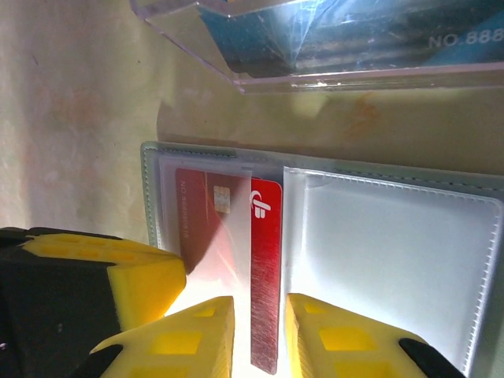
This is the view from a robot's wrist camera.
Would the jaws have to travel up or down in the wrist-cam image to be aimed directly at the blue card at (339, 31)?
=> Up.
Side offset from my fingertips to the red credit card at (266, 276)?
=> Right 3 millimetres.
Along the direction of approach, how far does the red credit card at (266, 276) lie ahead of the tips?
=> 30 millimetres.
